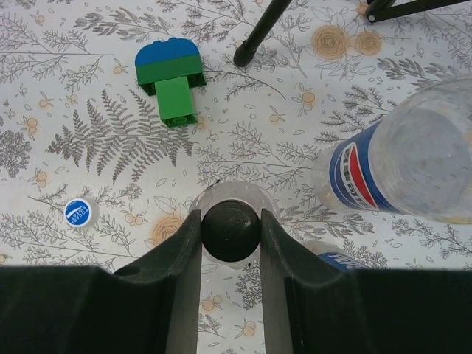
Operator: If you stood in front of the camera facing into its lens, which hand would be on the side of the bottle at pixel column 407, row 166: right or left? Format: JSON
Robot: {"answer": "left"}
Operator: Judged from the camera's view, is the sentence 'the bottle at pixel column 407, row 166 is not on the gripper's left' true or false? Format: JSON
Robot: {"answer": "true"}
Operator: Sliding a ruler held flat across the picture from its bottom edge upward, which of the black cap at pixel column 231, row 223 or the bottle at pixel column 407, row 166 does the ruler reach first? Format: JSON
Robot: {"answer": "the black cap"}
